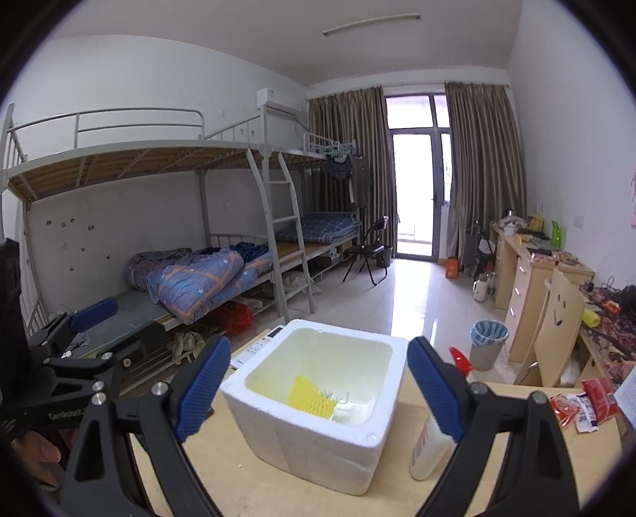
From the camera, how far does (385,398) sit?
209 millimetres

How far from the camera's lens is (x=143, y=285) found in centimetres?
154.0

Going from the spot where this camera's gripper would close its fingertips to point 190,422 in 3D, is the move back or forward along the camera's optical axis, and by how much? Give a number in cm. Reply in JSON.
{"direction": "back", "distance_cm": 6.3}

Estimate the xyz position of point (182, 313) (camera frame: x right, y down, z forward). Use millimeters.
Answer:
(-759, 236, 1200)

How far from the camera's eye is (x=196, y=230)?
7.651 ft

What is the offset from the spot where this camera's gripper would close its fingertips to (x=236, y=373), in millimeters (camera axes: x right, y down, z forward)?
(-96, 82, 124)

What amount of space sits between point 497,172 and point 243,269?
3239 mm

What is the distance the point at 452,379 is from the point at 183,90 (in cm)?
301.1

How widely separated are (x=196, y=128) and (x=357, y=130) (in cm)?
230.0

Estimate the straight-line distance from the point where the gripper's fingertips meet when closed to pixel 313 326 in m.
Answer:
0.222

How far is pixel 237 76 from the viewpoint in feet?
7.469

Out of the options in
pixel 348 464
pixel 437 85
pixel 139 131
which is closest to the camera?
pixel 348 464

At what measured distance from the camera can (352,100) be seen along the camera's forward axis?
3.099m

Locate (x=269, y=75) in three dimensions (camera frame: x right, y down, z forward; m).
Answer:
(-0.725, -2.892, 2.707)

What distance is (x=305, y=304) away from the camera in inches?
93.75

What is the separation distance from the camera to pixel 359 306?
2296 mm

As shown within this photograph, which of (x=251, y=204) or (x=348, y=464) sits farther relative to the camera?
(x=251, y=204)

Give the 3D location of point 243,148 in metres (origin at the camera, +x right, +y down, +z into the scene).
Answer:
(-0.544, -0.898, 1.567)

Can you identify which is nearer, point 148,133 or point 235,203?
point 148,133

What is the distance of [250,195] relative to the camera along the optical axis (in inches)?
115.87

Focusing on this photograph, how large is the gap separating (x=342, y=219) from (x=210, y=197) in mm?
1826

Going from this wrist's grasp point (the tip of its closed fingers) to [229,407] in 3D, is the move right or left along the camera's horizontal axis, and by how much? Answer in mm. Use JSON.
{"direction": "left", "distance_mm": 101}

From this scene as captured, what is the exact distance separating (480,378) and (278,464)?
58.08 inches

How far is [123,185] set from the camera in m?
1.557

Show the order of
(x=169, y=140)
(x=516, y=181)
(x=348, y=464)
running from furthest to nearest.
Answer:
(x=516, y=181), (x=169, y=140), (x=348, y=464)

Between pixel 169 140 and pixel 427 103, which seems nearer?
pixel 169 140

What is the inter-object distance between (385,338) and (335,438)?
0.538 ft
